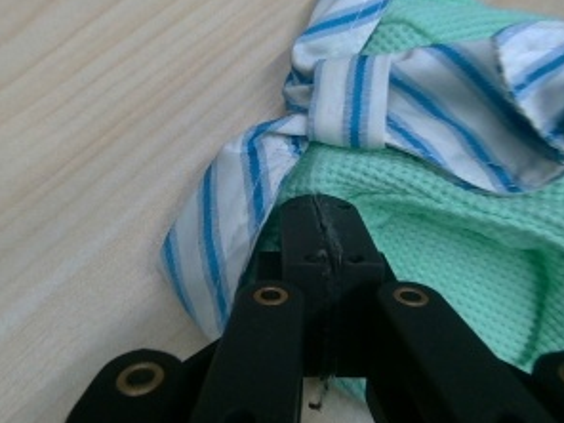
The camera is separated from the spot at (532, 126) by 106 mm.
The striped collar @ (435, 90) is at a depth of 108 mm.
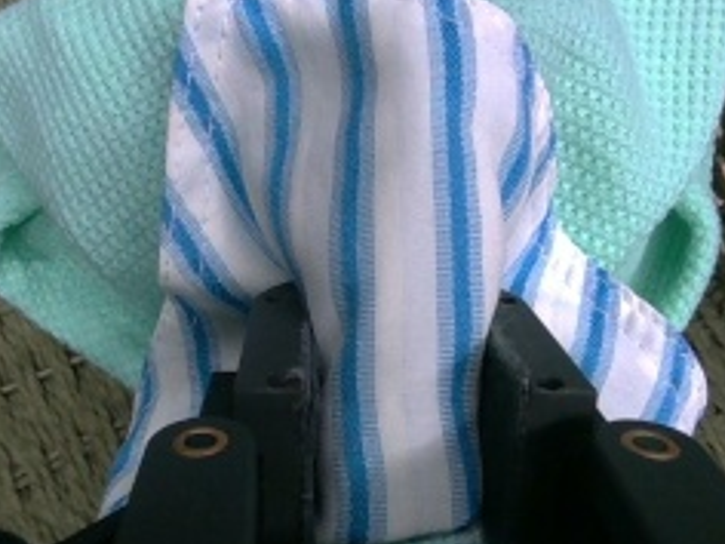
The camera is separated from the mint cloth @ (75, 124) by 101 mm.
The striped cloth @ (367, 142) is at a depth of 85 mm.
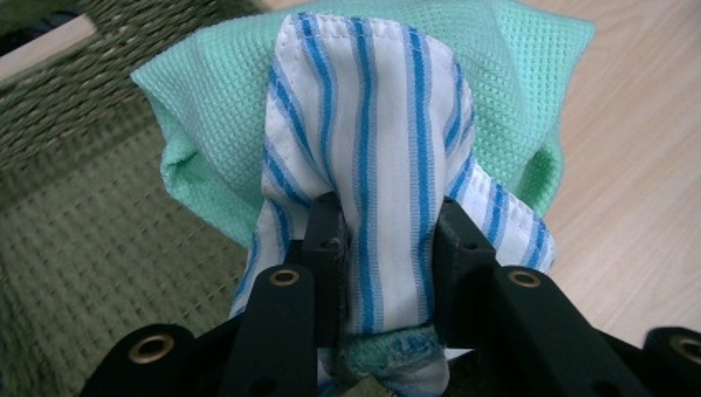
The camera is separated from the spot at (673, 239) by 277 mm.
The spot at (81, 128) is at a depth of 309 mm.
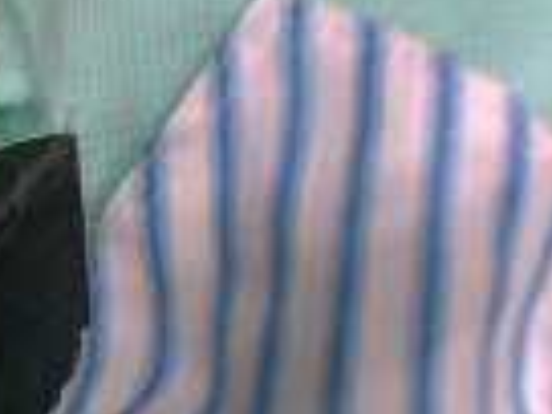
The camera is separated from the spot at (111, 265) by 154 mm.
The striped cloth @ (399, 314) is at a depth of 150 mm.
